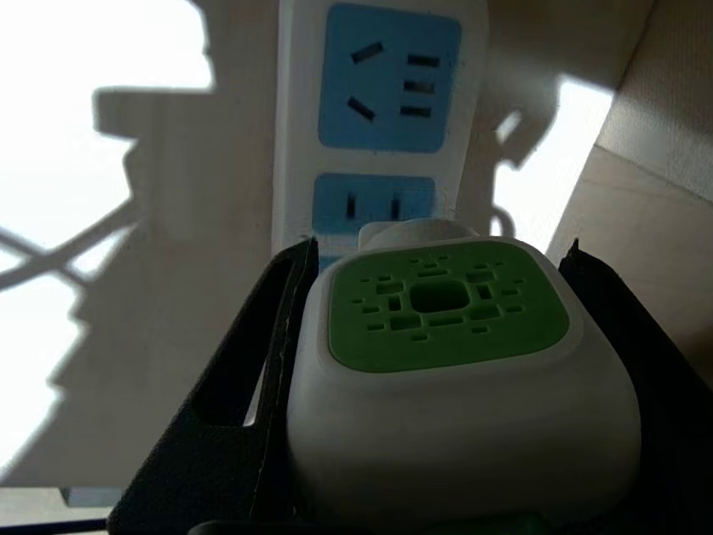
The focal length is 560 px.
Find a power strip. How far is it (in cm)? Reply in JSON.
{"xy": [383, 26], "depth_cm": 13.3}
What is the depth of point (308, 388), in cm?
7.3
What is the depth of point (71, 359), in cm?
18.4
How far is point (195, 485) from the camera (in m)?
0.068
